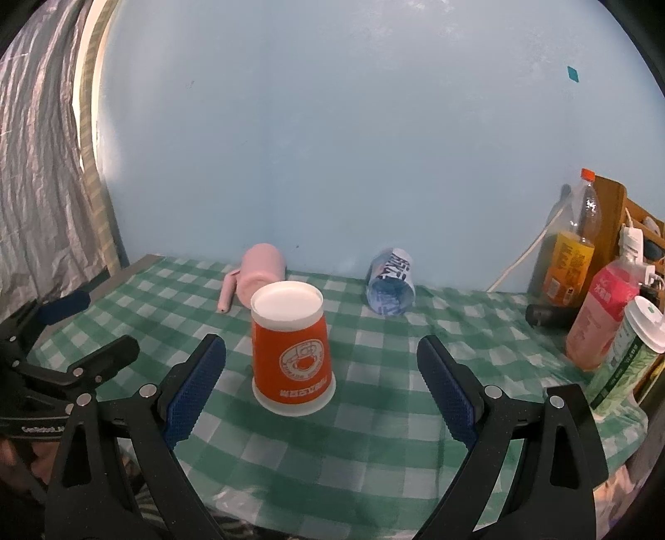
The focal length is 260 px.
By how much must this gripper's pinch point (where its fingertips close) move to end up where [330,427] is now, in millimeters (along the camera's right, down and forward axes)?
(6, 110, 77)

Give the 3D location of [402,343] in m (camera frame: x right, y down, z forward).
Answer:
(0.103, 0.094, 0.311)

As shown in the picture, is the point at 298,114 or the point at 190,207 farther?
the point at 190,207

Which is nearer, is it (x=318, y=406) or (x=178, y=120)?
(x=318, y=406)

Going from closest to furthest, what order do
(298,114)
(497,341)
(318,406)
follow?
1. (318,406)
2. (497,341)
3. (298,114)

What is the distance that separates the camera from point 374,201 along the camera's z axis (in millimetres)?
407

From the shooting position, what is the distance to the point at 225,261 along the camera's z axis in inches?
20.63

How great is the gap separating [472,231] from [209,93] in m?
0.55

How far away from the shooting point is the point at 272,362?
0.636 ft

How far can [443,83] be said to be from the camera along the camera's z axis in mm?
290

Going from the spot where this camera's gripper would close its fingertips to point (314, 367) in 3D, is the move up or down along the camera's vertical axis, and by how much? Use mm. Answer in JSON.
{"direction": "down", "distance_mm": 46}

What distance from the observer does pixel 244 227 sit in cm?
48.0

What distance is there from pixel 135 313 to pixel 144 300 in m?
0.04

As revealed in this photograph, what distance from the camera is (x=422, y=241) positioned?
1.369 feet

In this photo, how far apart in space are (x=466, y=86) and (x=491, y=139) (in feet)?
0.32

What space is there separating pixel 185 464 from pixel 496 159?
0.57m

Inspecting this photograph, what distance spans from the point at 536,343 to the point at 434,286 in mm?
222

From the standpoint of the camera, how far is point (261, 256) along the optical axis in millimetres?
378

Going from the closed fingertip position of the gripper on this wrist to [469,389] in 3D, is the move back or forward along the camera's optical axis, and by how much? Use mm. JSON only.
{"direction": "back", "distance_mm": 60}

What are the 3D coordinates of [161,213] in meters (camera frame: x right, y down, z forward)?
(-0.384, -0.136, 0.509)

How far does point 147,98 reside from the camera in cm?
38.1

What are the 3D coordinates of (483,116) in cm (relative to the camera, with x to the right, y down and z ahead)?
(26.2, -25.1, 29.7)

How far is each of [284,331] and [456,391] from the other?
0.437 ft

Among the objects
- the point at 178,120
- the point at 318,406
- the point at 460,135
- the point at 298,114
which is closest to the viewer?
the point at 318,406

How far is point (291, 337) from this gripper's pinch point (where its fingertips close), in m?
0.06

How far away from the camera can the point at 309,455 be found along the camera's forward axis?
0.18 m
